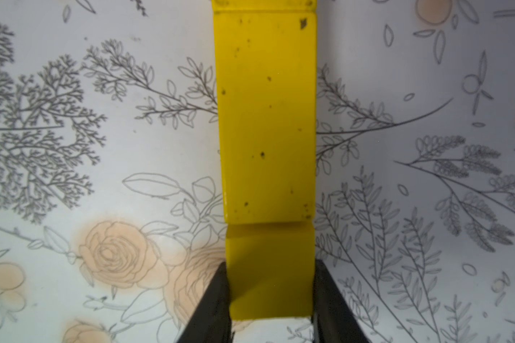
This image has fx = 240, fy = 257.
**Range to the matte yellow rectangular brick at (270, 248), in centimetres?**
Around 7.9 cm

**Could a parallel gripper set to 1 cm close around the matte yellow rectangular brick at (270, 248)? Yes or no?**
No

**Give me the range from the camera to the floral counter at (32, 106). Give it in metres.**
Around 0.085 m

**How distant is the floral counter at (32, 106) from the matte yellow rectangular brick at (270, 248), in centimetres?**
Around 9.5 cm

